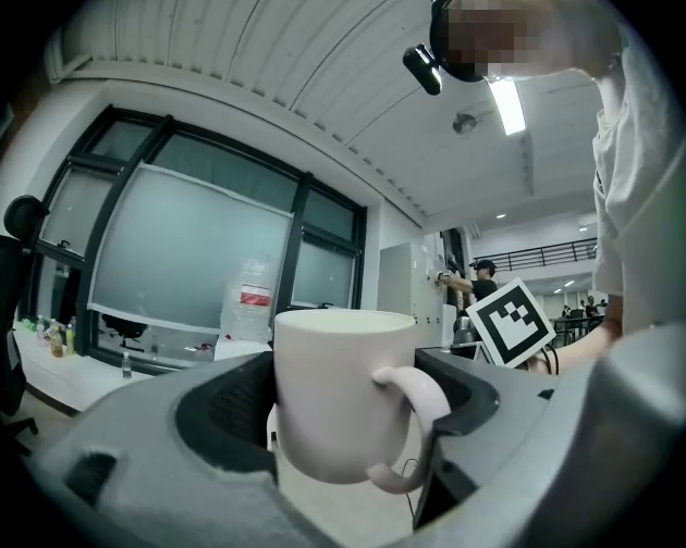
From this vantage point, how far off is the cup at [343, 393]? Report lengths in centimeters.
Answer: 6.5
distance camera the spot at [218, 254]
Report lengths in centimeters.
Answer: 116.1
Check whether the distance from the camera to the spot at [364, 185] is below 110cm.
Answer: No.
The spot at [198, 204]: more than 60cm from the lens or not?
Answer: Yes.
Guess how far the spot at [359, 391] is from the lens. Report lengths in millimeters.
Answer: 65
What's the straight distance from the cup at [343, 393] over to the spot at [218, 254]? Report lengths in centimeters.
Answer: 151.4
